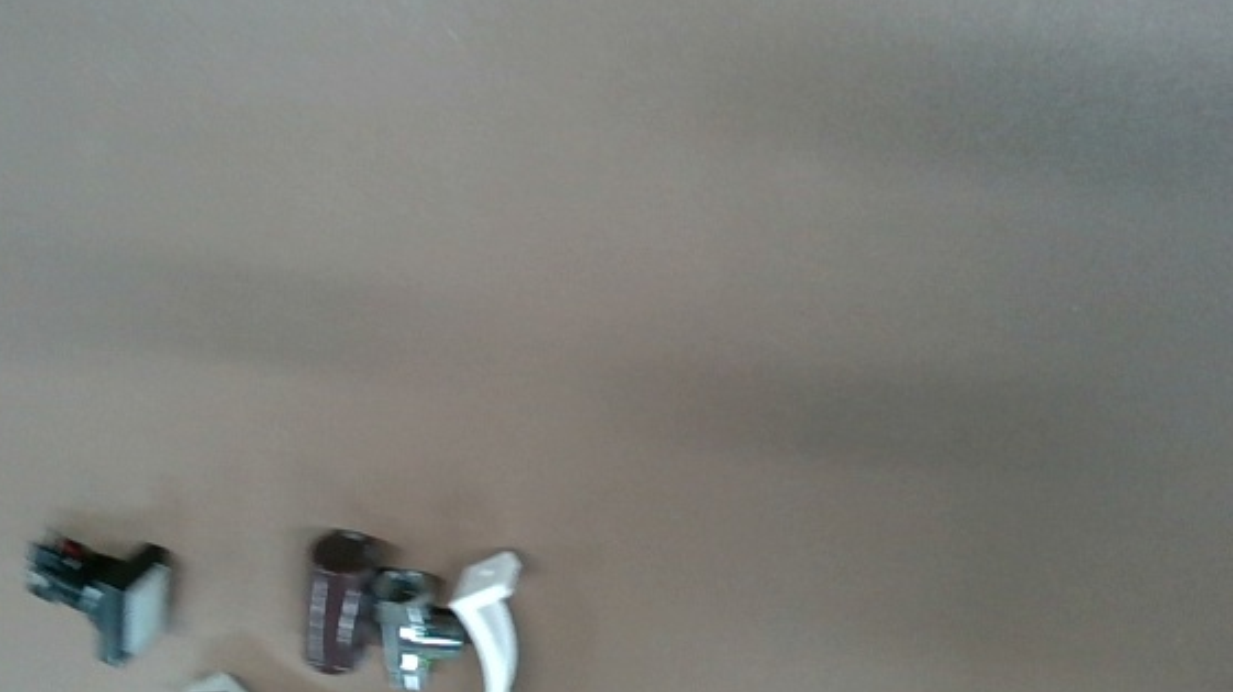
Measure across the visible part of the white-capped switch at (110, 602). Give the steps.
Real size ≈ 6.2 cm
Opposite edges: (35, 596), (171, 607)
Apparent size = √((171 - 35)² + (607 - 596)²) = 136 px
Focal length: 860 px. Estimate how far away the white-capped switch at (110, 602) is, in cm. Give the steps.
Depth = focal length × real size / apparent size = 860 × 6.2 / 136 = 39.2 cm
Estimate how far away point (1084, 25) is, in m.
0.260
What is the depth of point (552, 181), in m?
0.300
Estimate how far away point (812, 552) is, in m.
0.360
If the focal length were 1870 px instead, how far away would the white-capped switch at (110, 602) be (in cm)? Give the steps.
Depth = focal length × real size / apparent size = 1870 × 6.2 / 136 = 85.2 cm
